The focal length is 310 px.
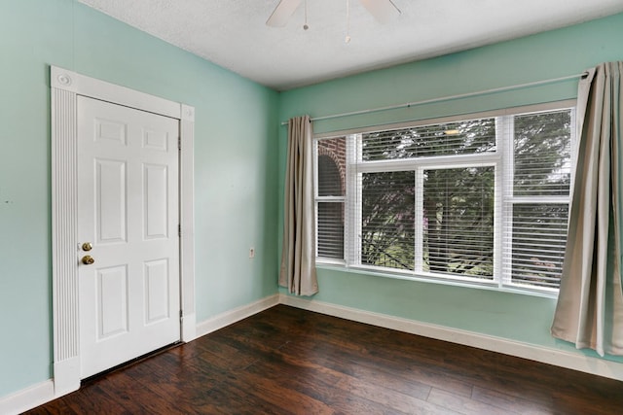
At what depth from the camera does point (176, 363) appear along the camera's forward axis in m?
2.47

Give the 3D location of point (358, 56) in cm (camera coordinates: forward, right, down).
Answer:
(295, 45, -145)

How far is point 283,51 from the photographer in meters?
2.85

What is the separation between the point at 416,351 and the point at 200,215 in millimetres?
2353

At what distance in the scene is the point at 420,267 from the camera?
3.07 metres

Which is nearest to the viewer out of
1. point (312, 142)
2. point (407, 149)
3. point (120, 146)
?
point (120, 146)

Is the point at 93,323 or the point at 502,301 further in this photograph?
the point at 502,301

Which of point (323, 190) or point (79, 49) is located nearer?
point (79, 49)

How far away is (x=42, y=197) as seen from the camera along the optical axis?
1977mm

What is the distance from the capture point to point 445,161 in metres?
2.90

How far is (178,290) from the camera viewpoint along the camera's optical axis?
281cm

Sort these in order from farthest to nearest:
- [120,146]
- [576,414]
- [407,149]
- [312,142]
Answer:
[312,142], [407,149], [120,146], [576,414]

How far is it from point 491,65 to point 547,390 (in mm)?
2580

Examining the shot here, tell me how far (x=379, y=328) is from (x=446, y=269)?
91 cm

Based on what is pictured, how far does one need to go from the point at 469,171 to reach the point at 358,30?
1.57 meters

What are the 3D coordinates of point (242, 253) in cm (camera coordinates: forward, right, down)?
(347, -78, 52)

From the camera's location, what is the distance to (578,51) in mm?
2367

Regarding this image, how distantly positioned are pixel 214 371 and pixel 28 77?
2360 millimetres

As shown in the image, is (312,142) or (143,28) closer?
(143,28)

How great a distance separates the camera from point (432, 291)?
2.96 meters

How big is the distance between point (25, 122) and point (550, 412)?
147 inches

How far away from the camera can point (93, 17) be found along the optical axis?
221cm

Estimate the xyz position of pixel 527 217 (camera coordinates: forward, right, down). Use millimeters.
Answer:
(2578, 1811, 82)
